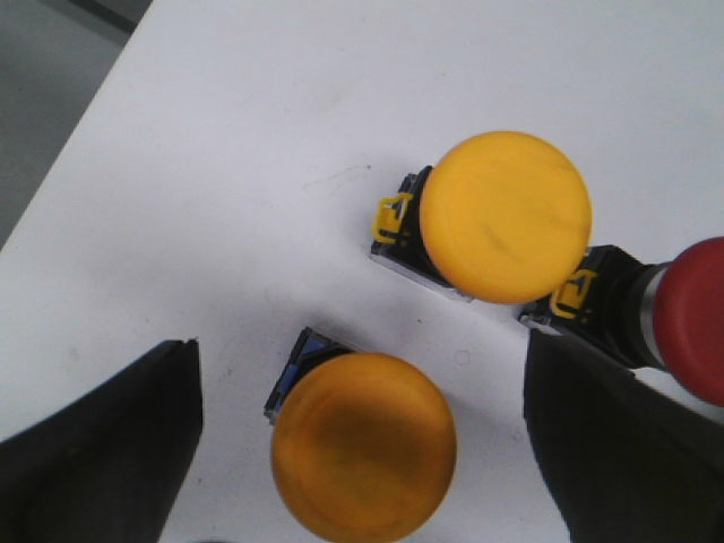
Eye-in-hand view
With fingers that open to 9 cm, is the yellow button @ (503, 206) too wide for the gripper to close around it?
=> No
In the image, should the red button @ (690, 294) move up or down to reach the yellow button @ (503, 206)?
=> Up
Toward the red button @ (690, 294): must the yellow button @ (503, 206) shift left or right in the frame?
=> Right
